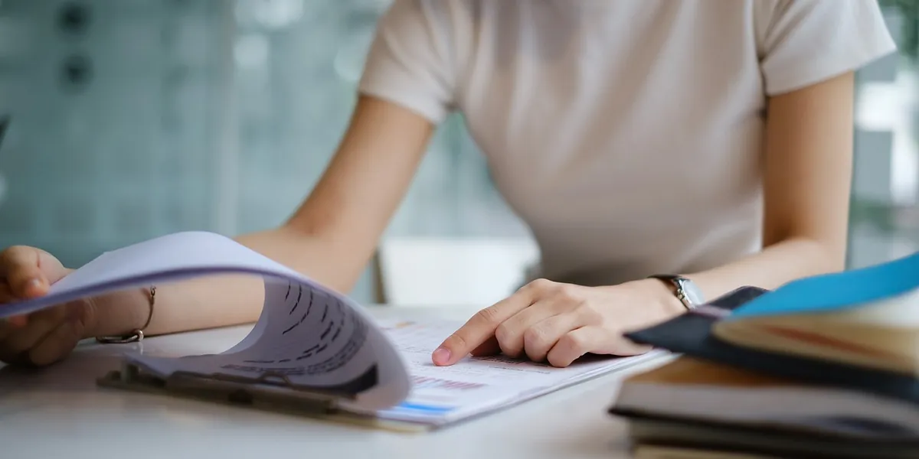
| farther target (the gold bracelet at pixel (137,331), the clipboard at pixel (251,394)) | The gold bracelet. |
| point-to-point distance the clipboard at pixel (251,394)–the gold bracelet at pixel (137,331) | 26cm. |
